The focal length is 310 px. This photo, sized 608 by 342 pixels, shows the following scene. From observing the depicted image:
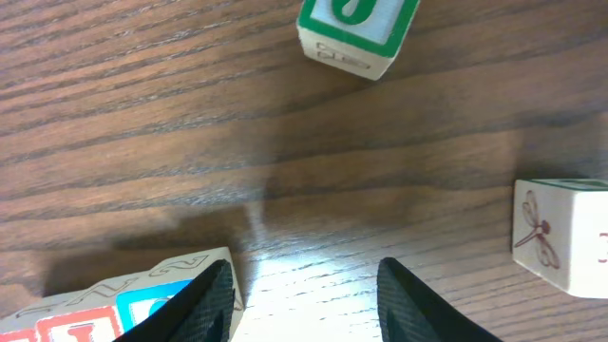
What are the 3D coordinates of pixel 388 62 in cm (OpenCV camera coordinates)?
(2.5, -3.1, 9.0)

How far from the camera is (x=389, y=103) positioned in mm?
116

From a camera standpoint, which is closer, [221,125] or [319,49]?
[319,49]

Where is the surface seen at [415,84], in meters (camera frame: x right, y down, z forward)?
(0.043, -0.032, 0.115)

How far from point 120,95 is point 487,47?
0.471ft

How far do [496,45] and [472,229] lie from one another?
0.226 feet

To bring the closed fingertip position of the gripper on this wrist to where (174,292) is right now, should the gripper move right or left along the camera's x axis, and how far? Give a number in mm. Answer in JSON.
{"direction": "left", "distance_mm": 38}

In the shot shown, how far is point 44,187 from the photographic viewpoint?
0.430 ft

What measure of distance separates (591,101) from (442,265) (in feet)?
0.262

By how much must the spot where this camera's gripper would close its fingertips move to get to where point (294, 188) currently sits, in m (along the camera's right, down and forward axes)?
(-0.003, -0.027, 0.027)

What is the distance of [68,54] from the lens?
0.126 meters

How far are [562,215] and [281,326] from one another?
0.346 ft

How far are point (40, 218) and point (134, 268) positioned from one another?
0.154 feet

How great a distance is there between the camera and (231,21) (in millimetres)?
119

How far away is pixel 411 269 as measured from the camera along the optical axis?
0.394ft

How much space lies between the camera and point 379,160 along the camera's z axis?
0.387 ft

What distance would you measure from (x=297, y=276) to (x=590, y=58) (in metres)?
0.134

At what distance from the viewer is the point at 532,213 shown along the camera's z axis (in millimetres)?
103

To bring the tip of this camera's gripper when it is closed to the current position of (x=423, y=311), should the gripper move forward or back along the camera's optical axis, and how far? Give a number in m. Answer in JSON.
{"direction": "back", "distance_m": 0.031}

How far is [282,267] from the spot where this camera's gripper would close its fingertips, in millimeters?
31

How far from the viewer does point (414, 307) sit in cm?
6.6

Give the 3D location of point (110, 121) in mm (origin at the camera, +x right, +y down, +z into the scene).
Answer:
(-78, -20, 126)

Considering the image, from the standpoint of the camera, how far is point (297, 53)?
0.118 meters
